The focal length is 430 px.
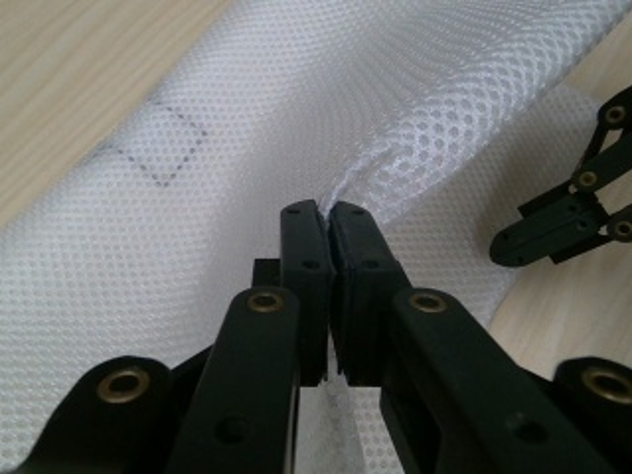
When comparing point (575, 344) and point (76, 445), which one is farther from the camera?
point (575, 344)

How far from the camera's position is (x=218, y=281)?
0.181 m

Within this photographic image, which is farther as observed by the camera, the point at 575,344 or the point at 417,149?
the point at 575,344

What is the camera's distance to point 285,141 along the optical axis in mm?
200

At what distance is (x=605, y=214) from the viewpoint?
15.5 centimetres

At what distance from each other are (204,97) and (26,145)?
0.089 meters

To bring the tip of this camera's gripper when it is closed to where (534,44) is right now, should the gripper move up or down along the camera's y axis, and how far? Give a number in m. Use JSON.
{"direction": "up", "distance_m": 0.061}

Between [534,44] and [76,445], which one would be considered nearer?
[76,445]

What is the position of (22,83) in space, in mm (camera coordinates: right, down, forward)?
(-152, -79, 210)

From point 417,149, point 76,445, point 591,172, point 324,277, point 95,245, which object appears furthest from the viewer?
point 95,245

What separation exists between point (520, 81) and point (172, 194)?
0.142 m

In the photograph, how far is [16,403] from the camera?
143 millimetres

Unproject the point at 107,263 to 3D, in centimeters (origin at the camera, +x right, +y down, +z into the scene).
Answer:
(-8.8, 1.1, 17.5)

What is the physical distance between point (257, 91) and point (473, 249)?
12.8 centimetres

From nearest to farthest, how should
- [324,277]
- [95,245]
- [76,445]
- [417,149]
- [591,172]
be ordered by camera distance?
[76,445] < [324,277] < [417,149] < [591,172] < [95,245]

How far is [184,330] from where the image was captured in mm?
173

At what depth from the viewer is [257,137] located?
0.676 ft

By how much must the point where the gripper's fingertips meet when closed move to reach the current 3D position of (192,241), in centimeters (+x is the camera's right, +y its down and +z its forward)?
(-5.9, -0.4, 7.4)

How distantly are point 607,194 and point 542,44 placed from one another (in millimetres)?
132

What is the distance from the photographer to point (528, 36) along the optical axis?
0.125 m

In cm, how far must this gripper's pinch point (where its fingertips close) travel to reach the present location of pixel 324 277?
3.2

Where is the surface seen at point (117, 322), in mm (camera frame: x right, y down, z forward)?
(-81, 35, 169)

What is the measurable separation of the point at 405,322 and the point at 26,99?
0.228m

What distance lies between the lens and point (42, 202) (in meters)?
0.179

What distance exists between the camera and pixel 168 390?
2.33 inches

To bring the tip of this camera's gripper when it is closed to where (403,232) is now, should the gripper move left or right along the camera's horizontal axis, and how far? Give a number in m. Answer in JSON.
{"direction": "right", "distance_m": 0.034}
